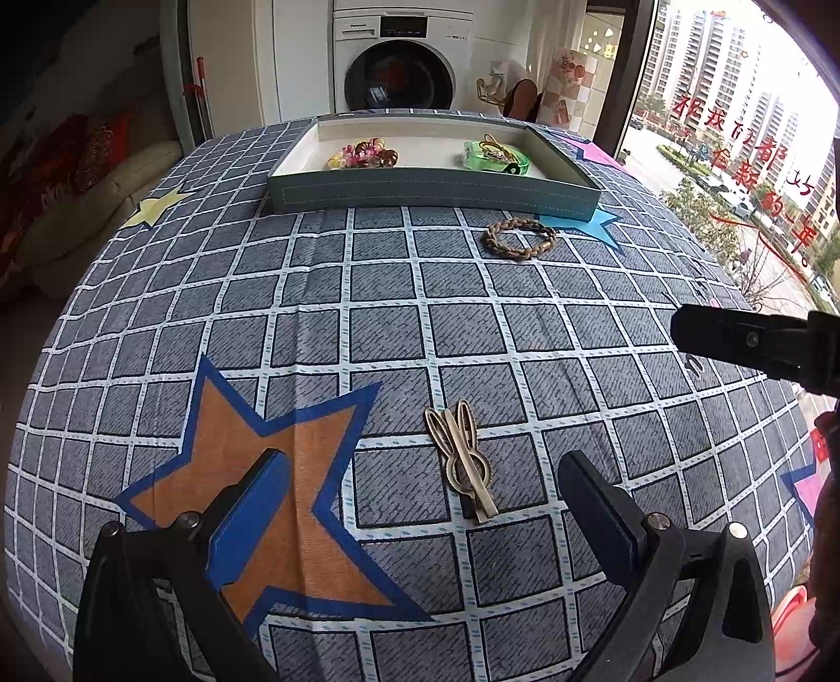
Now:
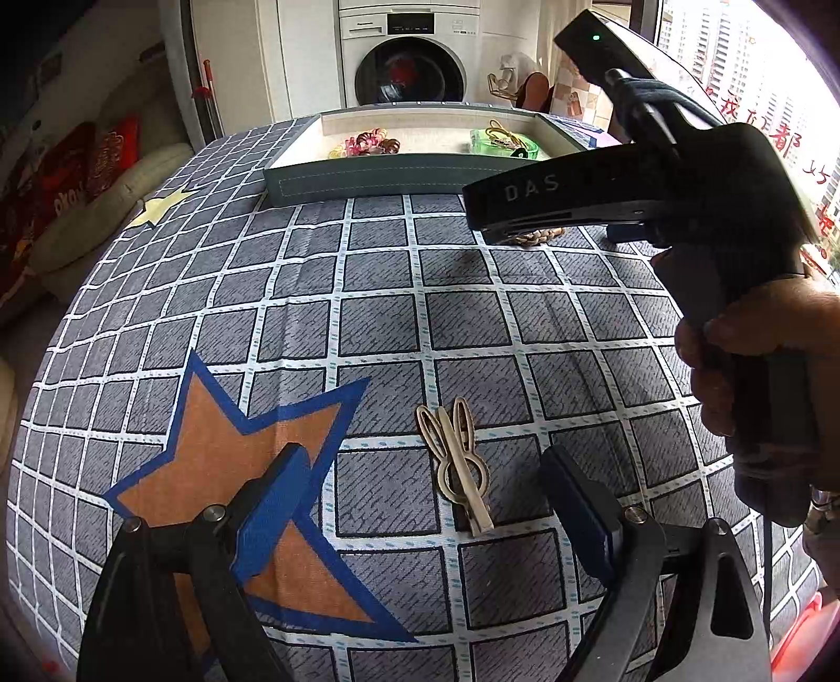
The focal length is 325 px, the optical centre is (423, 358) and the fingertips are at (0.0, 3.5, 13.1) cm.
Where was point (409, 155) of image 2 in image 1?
[408, 168]
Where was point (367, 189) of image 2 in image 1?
[368, 200]
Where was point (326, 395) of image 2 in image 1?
[341, 399]
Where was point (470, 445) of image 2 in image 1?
[474, 443]
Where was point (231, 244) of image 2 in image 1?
[234, 250]
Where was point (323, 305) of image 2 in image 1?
[332, 314]
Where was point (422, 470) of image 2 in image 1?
[432, 465]
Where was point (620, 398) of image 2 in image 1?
[603, 401]
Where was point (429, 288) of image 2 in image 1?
[431, 299]
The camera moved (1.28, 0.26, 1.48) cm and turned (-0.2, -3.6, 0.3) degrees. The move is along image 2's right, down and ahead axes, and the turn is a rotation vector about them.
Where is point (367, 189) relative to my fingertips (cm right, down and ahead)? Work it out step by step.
In image 1: (368, 200)
Lens distortion: noticeable, but triangulation still works here
Without the rotation = (368, 200) rotated by (0.2, 3.6, -0.3) degrees = (388, 200)
Disparity in x = 388 − 367 = 21 px
Pixels from centre = 388 − 423 = -35 px
Depth = (focal length × move right − pixels from centre × move ahead) / disparity = (325 × 1.28 − (-35) × 1.48) / 21 = (416 − (-51.8)) / 21 = 467.8 / 21 = 22.3 cm
Right of the camera ≈ -4.3 cm
Down from the camera ≈ -13.1 cm
From the fingertips = (right, down, depth) − fingertips = (-4.3, -13.1, 22.3) − (0.0, 3.5, 13.1) = (-4.3, -16.6, 9.2) cm
Would the fingertips close on that exact spot? no
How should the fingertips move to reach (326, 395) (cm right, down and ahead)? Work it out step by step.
In image 1: (341, 399)
Lens distortion: small
Without the rotation = (341, 399) rotated by (0.2, 3.6, -0.3) degrees = (363, 398)
Disparity in x = 363 − 326 = 37 px
Pixels from centre = 363 − 423 = -60 px
Depth = (focal length × move right − pixels from centre × move ahead) / disparity = (325 × 1.28 − (-60) × 1.48) / 37 = (416 − (-88.8)) / 37 = 504.8 / 37 = 13.6 cm
Right of the camera ≈ -4.2 cm
Down from the camera ≈ 1.6 cm
From the fingertips = (right, down, depth) − fingertips = (-4.2, 1.6, 13.6) − (0.0, 3.5, 13.1) = (-4.2, -1.9, 0.5) cm
Would the fingertips close on that exact spot? maybe
